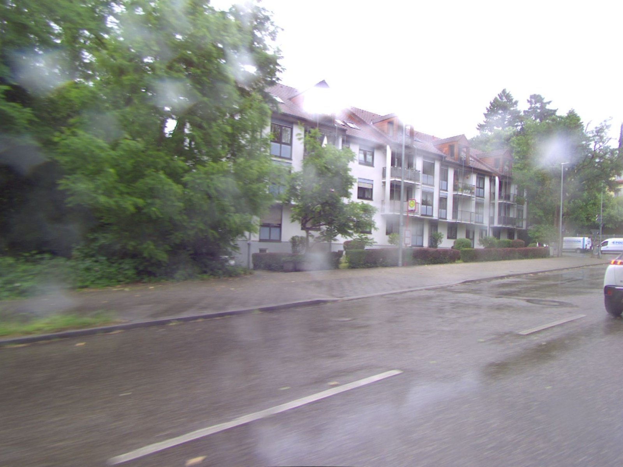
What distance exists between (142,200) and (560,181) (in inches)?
1689

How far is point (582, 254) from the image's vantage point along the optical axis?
306 inches

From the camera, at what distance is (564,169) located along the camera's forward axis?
40.0 m

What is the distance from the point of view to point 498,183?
46107 millimetres

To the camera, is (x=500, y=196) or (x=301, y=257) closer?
(x=301, y=257)

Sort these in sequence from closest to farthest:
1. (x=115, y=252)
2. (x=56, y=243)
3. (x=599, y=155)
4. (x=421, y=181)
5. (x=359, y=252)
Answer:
(x=115, y=252) → (x=56, y=243) → (x=359, y=252) → (x=421, y=181) → (x=599, y=155)

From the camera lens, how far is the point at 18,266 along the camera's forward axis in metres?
9.45

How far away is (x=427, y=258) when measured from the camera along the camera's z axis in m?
21.8

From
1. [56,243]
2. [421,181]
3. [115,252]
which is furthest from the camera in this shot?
[421,181]

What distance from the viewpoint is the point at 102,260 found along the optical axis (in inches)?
437

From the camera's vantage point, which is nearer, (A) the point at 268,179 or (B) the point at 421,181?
(A) the point at 268,179

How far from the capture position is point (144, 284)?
31.3ft

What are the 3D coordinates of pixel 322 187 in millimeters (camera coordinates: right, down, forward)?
(482, -1919, 16572)

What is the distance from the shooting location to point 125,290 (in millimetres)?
8553

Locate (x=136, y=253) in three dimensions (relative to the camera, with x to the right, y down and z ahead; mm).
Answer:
(-5288, 594, 11593)

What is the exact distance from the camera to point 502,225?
4644cm

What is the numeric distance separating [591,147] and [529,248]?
13.1 metres

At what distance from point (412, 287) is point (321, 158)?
6871 millimetres

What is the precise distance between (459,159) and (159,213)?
119 feet

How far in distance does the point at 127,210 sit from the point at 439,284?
9.57m

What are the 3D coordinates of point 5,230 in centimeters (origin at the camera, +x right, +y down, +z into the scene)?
(-1036, -9, 1305)

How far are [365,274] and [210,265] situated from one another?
17.6 ft

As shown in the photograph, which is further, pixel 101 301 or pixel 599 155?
pixel 599 155
